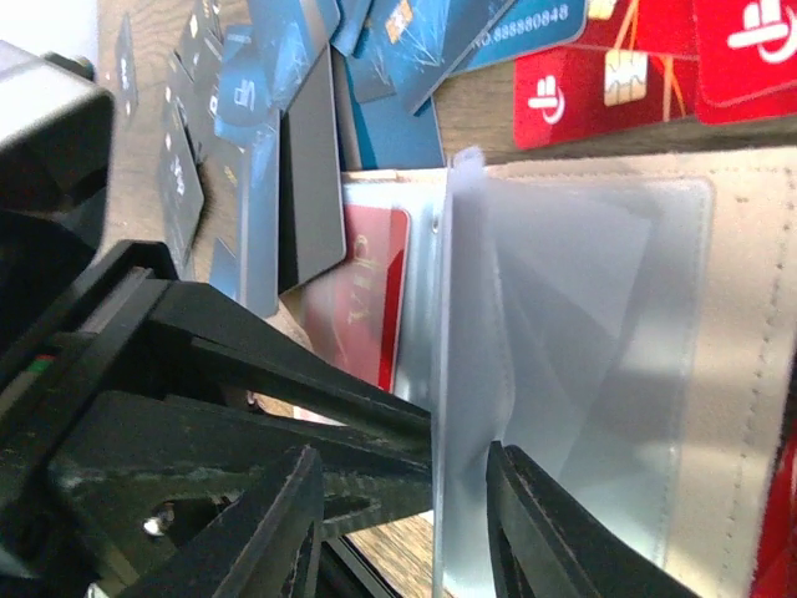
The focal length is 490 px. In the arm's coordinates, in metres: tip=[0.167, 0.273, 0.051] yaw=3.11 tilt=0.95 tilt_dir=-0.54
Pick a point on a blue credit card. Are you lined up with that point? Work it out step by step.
Blue credit card: at (536, 25)
Where the gripper would land if lowered straight down: (481, 449)
Error right in the image ≈ 0.005 m
Error up in the image ≈ 0.096 m
Image right, in the arm's axes = (cos(yaw), sin(yaw)) = (cos(3.11), sin(3.11)) = (-1.000, 0.032)
Image up, in the arm's axes = (-sin(yaw), cos(yaw)) = (-0.032, -1.000)
Move = error right · image right + error up · image up = 0.005 · (-1.000, 0.032) + 0.096 · (-0.032, -1.000) = (-0.008, -0.096) m
Target = tip + move = (0.167, 0.273) + (-0.008, -0.096) = (0.159, 0.177) m
Length of the move = √((-0.008)² + (-0.096)²) = 0.096 m
Lined up (within 0.02 m)? 0.096 ≥ 0.02, so no
